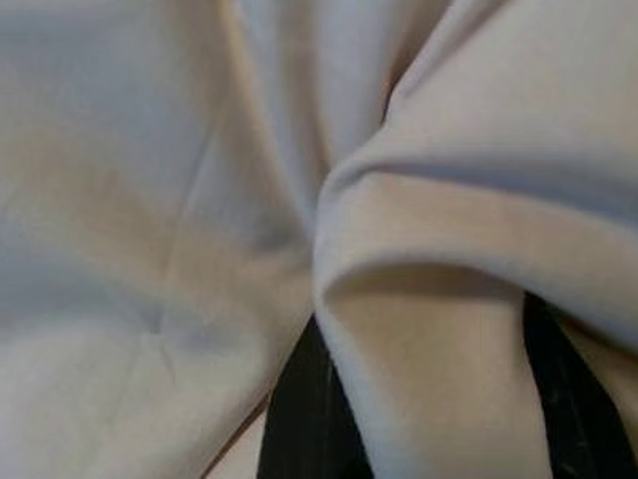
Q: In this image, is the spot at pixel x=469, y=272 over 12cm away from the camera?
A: nope
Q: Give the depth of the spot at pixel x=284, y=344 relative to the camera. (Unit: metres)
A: 0.090m or so.
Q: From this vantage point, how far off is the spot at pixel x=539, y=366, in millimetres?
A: The spot at pixel x=539, y=366 sits about 78mm away.
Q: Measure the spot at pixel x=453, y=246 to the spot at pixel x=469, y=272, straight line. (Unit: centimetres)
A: roughly 0.3cm
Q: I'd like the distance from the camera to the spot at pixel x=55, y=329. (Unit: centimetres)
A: Looks like 10.0cm.
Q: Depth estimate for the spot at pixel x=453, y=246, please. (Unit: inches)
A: The spot at pixel x=453, y=246 sits about 2.6in away.
